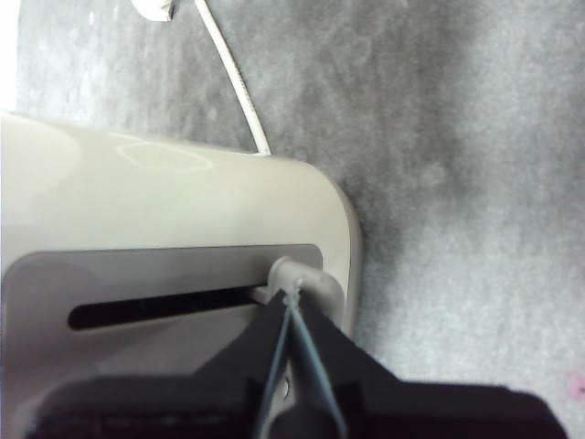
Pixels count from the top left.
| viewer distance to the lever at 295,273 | 139 millimeters |
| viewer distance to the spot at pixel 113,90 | 457 millimeters |
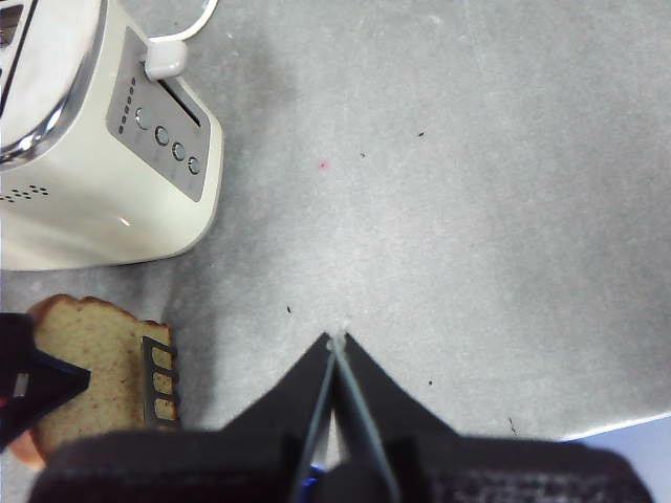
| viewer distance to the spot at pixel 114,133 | 292 millimeters |
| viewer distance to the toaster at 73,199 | 301 millimeters |
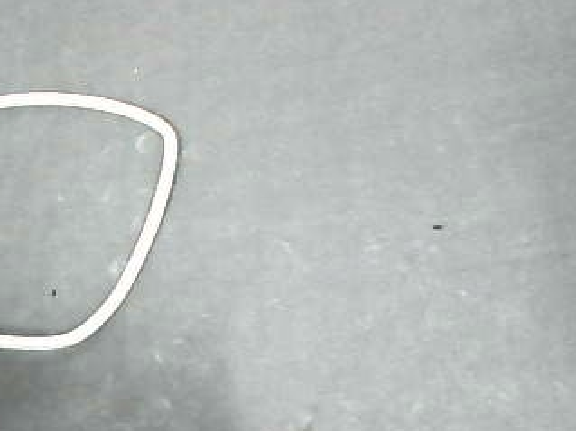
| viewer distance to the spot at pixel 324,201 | 467 millimeters |
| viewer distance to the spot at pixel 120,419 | 429 millimeters |
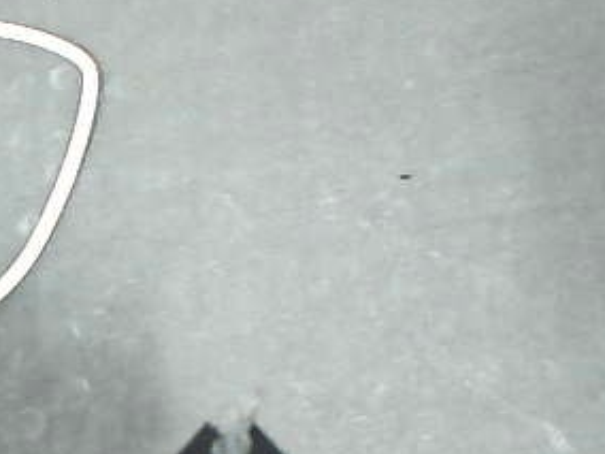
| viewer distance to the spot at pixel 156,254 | 450 millimeters |
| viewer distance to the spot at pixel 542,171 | 442 millimeters |
